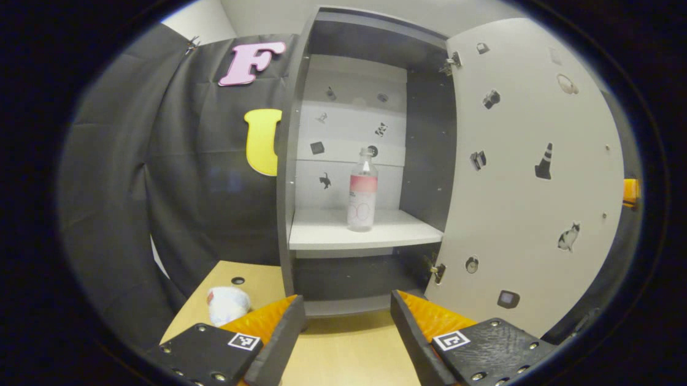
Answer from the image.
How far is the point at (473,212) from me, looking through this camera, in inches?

5.7

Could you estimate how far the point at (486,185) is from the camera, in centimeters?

13.0

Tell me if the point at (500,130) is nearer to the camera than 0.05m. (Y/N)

N

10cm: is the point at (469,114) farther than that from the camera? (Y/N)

Y

